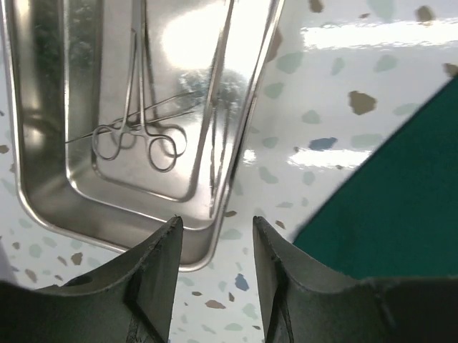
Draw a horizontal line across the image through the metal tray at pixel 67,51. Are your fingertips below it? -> Yes
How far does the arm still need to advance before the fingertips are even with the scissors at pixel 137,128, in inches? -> 3.8 in
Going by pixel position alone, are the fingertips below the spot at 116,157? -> Yes
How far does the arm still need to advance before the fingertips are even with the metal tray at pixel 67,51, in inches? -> 5.1 in
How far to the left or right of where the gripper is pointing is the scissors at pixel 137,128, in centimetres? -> 6.8 cm left
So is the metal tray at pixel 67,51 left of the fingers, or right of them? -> Left
